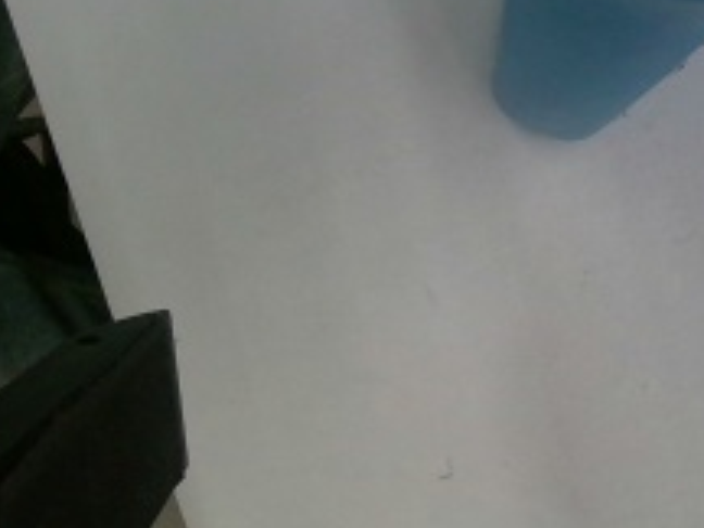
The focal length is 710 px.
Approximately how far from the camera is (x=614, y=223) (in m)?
0.235

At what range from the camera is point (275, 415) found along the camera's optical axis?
0.853 ft

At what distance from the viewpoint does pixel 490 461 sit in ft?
0.812

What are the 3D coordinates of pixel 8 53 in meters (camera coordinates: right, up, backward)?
(-0.201, 0.124, -0.453)

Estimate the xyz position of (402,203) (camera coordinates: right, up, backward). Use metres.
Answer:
(0.018, 0.021, -0.247)

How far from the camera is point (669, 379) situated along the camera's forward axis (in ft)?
0.771

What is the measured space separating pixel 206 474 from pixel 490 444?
105 mm

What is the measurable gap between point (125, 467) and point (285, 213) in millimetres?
176

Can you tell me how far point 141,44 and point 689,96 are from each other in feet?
0.618

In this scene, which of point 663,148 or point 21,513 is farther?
point 663,148

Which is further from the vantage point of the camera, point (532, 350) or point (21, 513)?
point (532, 350)

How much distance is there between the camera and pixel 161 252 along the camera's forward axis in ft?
0.863

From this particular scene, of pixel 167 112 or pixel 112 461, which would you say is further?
pixel 167 112

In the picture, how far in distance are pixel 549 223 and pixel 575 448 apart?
81 millimetres

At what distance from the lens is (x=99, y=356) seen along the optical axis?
0.282 ft

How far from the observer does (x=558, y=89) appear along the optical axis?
161mm

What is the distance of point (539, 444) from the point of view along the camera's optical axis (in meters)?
0.244

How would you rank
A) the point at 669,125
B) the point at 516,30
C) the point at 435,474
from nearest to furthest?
the point at 516,30 → the point at 669,125 → the point at 435,474

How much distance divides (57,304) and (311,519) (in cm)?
24.2

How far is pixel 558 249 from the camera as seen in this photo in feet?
0.784

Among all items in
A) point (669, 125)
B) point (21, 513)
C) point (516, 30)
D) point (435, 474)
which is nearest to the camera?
point (21, 513)

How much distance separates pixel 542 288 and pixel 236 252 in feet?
0.356

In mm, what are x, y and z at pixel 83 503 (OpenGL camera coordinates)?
(-27, -25, -75)
